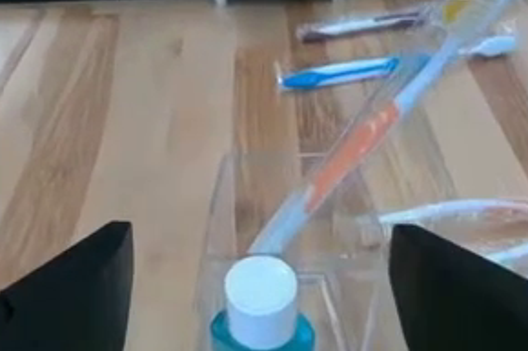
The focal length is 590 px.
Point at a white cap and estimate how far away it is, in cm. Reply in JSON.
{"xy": [261, 277], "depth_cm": 18.1}
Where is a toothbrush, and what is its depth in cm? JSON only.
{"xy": [361, 70], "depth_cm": 43.1}
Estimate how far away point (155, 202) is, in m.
0.343
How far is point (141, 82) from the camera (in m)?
0.441
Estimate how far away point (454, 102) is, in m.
0.400
